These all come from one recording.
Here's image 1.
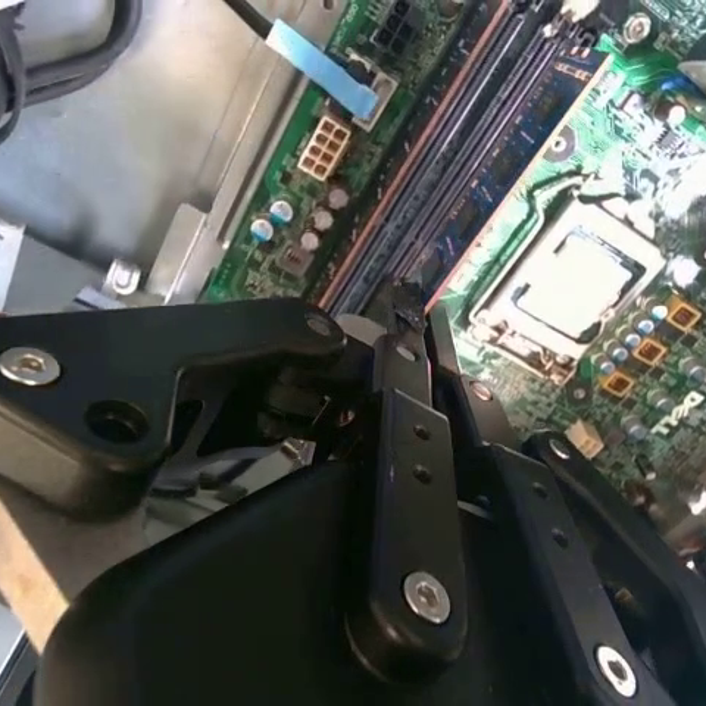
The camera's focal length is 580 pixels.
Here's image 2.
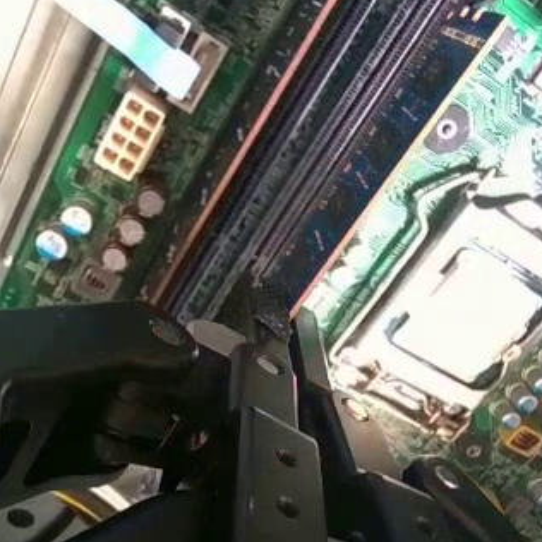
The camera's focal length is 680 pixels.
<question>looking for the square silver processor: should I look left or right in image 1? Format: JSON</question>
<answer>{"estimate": "right"}</answer>
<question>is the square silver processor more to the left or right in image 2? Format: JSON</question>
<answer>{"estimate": "right"}</answer>
